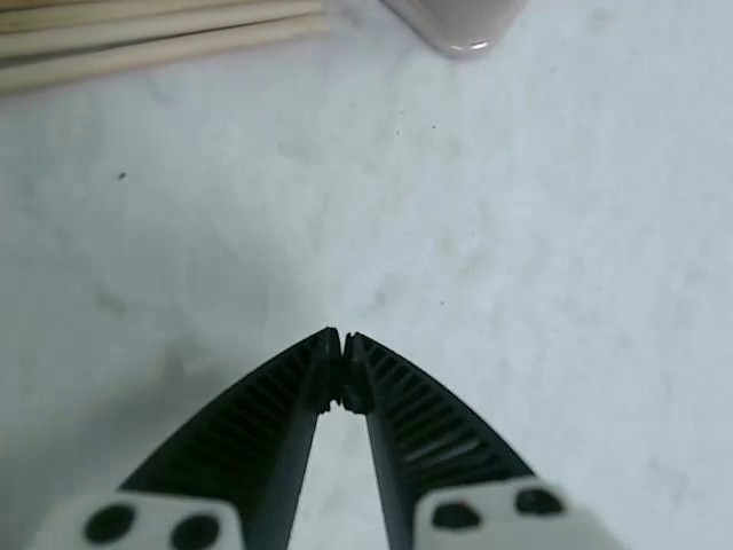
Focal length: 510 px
the point at (29,180) to the point at (606,52) straight line (centimeters) = 21.1
range to the point at (61,353) (centimeters) = 12.9
distance the point at (387,442) to the point at (61,353) (centimeters) = 8.8
